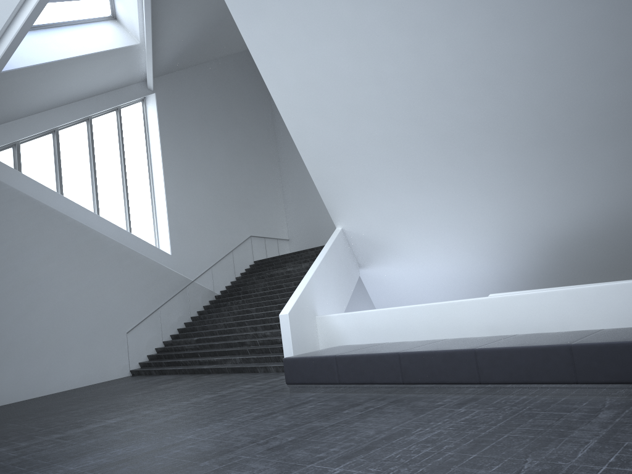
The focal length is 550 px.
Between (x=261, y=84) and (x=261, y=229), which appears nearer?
(x=261, y=229)

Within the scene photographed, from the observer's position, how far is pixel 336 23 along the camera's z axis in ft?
36.2

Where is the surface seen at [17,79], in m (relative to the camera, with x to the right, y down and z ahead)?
(-7.03, -3.71, 12.89)

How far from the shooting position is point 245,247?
75.7ft

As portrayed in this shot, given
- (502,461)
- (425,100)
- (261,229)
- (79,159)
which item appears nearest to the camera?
(502,461)

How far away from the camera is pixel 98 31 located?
15.5m

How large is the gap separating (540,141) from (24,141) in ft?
43.4

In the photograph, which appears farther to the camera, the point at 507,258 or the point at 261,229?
the point at 261,229

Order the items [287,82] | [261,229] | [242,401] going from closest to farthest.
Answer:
[242,401] < [287,82] < [261,229]

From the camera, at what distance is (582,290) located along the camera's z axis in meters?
9.52

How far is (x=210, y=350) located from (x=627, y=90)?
38.2ft

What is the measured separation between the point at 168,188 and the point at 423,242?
9.18m

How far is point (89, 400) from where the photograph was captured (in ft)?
37.6

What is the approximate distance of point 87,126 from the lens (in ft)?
56.5

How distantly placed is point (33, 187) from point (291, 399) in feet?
33.2

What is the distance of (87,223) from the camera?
52.1 feet

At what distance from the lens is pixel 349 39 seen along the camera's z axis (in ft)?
36.7

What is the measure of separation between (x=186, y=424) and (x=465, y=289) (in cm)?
1157

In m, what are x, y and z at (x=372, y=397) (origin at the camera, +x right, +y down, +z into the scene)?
(0.79, 2.23, 7.61)

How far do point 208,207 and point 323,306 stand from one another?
858 cm

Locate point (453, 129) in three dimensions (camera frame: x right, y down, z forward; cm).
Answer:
(297, -231, 1182)

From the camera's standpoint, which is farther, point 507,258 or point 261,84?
point 261,84

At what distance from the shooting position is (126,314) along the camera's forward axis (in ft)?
54.4
